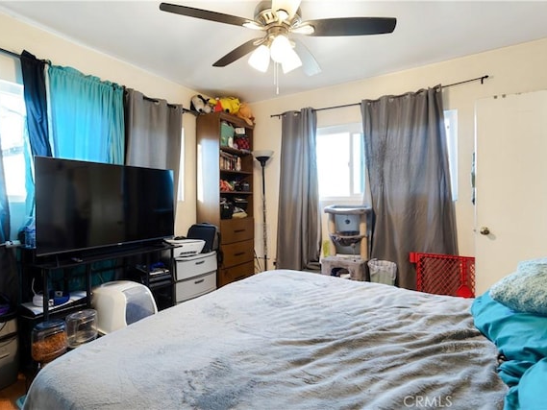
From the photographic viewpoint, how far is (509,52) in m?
2.53

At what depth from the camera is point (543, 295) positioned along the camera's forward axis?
2.82 ft

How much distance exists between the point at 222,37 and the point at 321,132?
1.65m

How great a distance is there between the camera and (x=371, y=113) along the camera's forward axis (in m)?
3.04

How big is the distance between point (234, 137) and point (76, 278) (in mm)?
2257

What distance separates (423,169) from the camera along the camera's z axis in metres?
2.81

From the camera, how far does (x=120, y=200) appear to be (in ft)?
7.71

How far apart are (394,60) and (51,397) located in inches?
129

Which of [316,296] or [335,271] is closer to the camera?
[316,296]

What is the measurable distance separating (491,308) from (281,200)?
2.63m

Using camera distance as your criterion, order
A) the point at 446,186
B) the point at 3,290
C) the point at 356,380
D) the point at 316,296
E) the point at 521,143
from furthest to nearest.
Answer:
the point at 446,186
the point at 521,143
the point at 3,290
the point at 316,296
the point at 356,380

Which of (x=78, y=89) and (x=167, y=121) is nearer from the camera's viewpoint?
(x=78, y=89)

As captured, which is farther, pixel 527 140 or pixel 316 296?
pixel 527 140

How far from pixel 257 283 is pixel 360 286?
0.59m

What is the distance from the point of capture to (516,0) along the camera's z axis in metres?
1.93

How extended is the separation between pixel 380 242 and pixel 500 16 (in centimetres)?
205

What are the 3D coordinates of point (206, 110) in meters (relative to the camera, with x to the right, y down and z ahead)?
(-0.81, -1.13, 3.40)

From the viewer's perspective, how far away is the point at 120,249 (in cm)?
242

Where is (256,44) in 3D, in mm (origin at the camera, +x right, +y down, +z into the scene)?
(-115, -1049, 1863)

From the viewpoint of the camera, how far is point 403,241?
9.40ft

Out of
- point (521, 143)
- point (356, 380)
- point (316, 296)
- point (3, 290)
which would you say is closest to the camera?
point (356, 380)

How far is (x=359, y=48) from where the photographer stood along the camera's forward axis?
98.5 inches

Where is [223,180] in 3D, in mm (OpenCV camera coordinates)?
(-620, -297, 3518)
